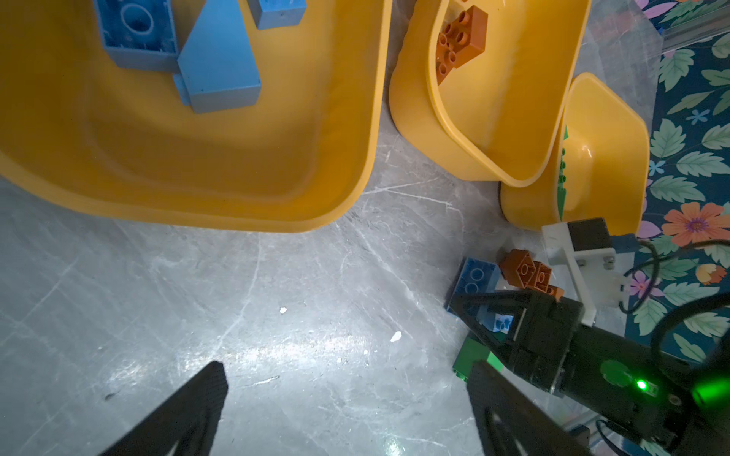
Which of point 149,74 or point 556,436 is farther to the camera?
point 149,74

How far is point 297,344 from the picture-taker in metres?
0.21

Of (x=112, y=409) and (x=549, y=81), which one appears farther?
(x=549, y=81)

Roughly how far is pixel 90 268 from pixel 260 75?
151 millimetres

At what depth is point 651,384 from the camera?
0.16 m

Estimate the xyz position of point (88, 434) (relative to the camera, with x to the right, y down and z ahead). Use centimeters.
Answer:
(-15.6, 11.3, 15.0)

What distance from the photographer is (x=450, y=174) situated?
0.891ft

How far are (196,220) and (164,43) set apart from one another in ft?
0.32

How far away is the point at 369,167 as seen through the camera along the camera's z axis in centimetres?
14.8

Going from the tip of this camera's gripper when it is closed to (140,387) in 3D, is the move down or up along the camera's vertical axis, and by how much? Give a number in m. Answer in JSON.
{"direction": "down", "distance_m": 0.041}

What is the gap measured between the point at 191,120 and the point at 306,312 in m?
0.15

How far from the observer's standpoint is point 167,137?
0.15 meters

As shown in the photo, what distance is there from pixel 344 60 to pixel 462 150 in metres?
0.10

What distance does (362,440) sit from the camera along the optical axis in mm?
243

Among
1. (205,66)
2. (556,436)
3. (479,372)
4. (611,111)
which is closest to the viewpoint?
(556,436)

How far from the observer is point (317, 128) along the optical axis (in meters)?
0.19

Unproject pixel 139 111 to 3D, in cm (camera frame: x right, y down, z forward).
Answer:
(-12.2, -6.5, 14.7)

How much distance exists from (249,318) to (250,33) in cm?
18.5

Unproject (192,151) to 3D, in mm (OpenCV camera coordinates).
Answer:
(-100, -47, 160)

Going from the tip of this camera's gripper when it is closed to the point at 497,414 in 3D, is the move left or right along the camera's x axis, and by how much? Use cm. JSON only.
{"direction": "right", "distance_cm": 4.6}

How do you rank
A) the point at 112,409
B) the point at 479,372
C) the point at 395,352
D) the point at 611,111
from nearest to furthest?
1. the point at 479,372
2. the point at 112,409
3. the point at 395,352
4. the point at 611,111

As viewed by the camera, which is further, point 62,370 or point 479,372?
point 62,370

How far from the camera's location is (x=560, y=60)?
252mm

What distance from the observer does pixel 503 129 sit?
0.28m

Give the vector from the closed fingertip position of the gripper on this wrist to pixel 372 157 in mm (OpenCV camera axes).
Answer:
(13, -91, 54)

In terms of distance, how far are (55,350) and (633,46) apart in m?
0.84

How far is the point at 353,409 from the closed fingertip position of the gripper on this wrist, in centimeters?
17.6
